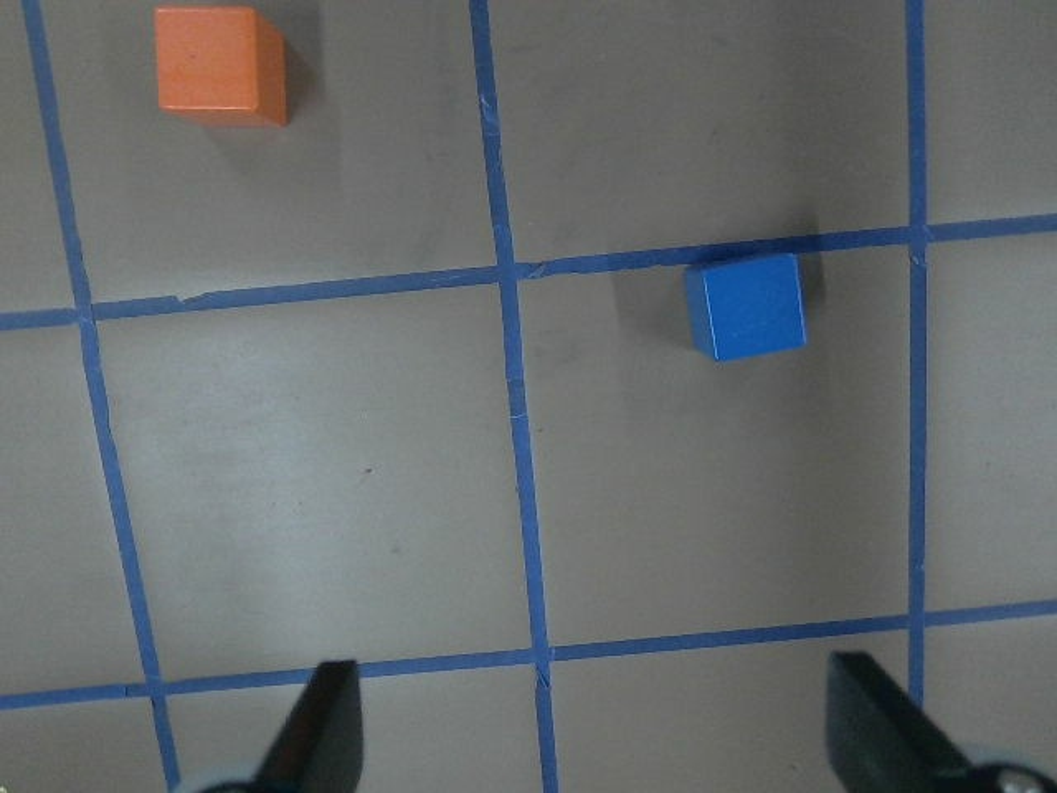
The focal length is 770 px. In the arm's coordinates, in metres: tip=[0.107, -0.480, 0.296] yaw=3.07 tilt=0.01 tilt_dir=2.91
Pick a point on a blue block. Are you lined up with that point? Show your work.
Blue block: pixel (747, 304)
Where the gripper would land: (549, 436)
Error right in the picture: about 0.102 m
Error up in the picture: about 0.076 m
Picture right, in the arm's axes = (cos(yaw), sin(yaw)) = (cos(3.07), sin(3.07)) = (-0.997, 0.072)
Picture up, in the arm's axes = (-sin(yaw), cos(yaw)) = (-0.072, -0.997)
Move = error right * picture right + error up * picture up = 0.102 * (-0.997, 0.072) + 0.076 * (-0.072, -0.997) = (-0.107, -0.068) m
Target = tip + move = (0.107, -0.480) + (-0.107, -0.068) = (0.000, -0.548) m
Distance to move = sqrt((-0.107)^2 + (-0.068)^2) = 0.127 m
Lined up (within 0.02 m)? 0.127 >= 0.02, so no
